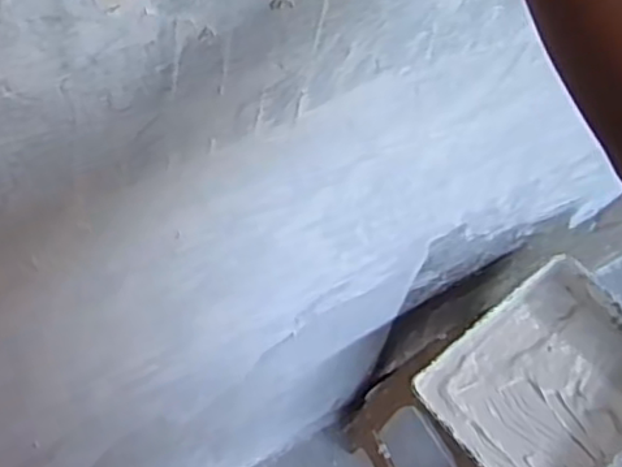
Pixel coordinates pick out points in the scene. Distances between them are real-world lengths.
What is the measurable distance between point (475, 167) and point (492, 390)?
16.37 inches

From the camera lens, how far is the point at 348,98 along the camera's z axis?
62.8 cm

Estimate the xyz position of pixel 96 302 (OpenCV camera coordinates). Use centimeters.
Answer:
(-19.2, 6.2, 67.1)

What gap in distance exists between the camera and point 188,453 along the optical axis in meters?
1.277

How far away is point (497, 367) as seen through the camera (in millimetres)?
1185

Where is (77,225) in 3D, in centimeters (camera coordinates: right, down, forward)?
(-17.5, -0.6, 56.0)

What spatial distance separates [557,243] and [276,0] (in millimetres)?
907

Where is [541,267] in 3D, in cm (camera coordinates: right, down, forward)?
(38.0, 5.6, 129.2)

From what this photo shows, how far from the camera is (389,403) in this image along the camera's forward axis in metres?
1.417

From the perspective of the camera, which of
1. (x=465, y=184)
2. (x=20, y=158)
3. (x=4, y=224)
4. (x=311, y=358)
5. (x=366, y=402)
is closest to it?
(x=20, y=158)

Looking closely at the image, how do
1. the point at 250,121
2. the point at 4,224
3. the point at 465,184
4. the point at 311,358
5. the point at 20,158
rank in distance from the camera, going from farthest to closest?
1. the point at 311,358
2. the point at 465,184
3. the point at 250,121
4. the point at 4,224
5. the point at 20,158

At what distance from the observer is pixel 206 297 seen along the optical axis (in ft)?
2.650

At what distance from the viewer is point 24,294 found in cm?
60.0

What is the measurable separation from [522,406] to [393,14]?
77.4 centimetres

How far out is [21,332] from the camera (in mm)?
649

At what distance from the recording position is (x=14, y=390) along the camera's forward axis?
748mm

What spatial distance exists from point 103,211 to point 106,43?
16.5 cm

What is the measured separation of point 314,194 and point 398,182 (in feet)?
0.415

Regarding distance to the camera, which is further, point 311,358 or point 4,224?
point 311,358

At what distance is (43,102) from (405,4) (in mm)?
270

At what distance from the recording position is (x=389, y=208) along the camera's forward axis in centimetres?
87.1

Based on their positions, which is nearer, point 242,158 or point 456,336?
point 242,158

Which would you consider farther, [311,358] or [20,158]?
[311,358]
